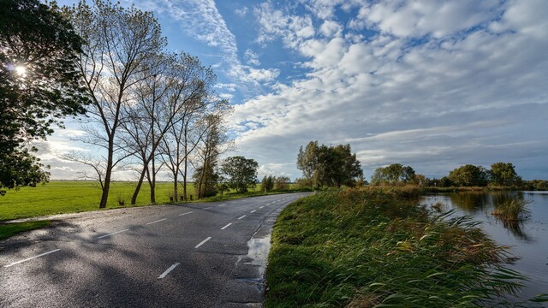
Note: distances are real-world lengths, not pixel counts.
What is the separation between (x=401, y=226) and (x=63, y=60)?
20089 mm

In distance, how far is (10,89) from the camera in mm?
13883

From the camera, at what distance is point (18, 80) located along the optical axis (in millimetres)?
14578

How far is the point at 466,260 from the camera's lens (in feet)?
21.4

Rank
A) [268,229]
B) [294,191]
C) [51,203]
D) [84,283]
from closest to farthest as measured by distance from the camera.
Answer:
1. [84,283]
2. [268,229]
3. [51,203]
4. [294,191]

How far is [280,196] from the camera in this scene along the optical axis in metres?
40.4

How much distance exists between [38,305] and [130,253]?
3.09m

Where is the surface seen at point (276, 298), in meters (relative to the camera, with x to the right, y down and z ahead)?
(0.05, 2.57, 4.85)

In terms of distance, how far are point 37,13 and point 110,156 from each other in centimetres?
1292

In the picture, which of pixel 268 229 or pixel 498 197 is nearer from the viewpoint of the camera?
pixel 268 229

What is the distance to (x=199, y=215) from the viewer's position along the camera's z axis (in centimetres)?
1656

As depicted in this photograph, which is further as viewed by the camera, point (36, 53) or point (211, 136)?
point (211, 136)

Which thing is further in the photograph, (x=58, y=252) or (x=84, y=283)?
(x=58, y=252)

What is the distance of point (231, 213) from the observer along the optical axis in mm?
18266

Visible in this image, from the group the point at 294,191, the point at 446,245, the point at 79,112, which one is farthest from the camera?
the point at 294,191

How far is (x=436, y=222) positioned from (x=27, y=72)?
2121 cm

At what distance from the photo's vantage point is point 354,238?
8742 millimetres

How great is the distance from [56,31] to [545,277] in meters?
23.9

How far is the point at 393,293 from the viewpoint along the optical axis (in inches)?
163

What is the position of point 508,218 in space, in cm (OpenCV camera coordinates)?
(1635, 451, 1898)

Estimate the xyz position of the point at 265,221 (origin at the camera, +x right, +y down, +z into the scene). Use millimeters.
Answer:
(-454, 3753, 15188)

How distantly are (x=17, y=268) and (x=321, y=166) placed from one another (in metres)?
60.4

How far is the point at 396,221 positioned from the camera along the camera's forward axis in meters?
9.73
